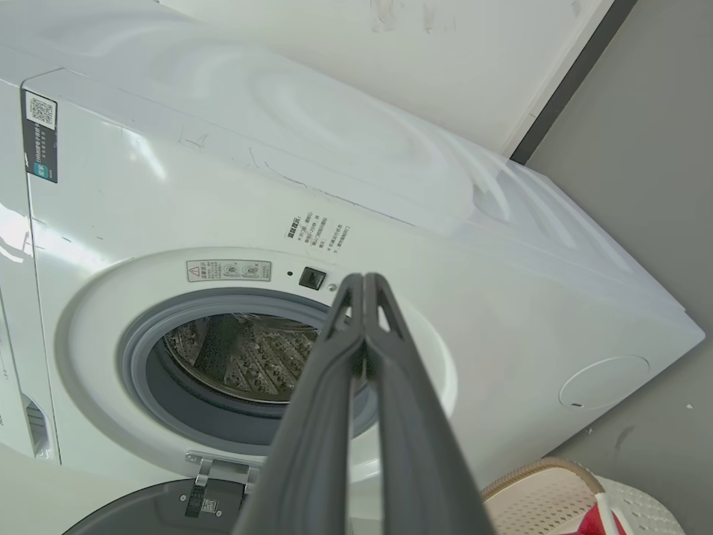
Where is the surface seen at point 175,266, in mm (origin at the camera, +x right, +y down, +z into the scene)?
(-175, -1, 357)

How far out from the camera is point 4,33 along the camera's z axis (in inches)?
11.06

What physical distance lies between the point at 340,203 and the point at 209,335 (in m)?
0.609

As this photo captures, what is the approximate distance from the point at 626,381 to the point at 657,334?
8.6 cm

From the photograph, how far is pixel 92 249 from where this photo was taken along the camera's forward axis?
32.3 centimetres

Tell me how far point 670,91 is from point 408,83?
48.0cm

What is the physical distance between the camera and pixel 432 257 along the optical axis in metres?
0.335

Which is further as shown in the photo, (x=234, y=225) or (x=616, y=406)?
(x=616, y=406)

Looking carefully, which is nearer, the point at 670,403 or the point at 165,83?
the point at 165,83

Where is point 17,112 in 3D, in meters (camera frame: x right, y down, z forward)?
(-0.242, -0.110, 0.253)

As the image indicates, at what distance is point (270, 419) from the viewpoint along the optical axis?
620 mm

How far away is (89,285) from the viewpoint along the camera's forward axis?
1.155ft

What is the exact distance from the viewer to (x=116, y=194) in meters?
0.290

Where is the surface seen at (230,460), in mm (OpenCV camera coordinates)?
(-201, 308, 589)

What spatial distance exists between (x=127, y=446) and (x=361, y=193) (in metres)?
0.522

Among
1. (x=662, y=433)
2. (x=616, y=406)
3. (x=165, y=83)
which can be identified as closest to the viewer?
(x=165, y=83)

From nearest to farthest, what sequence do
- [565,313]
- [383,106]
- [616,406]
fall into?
[565,313], [616,406], [383,106]

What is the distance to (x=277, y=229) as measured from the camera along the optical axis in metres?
0.312

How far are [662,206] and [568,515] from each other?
19.02 inches

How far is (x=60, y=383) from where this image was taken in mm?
441

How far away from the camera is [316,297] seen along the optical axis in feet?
1.269

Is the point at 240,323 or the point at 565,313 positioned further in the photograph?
the point at 240,323

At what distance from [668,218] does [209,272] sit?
0.642 metres
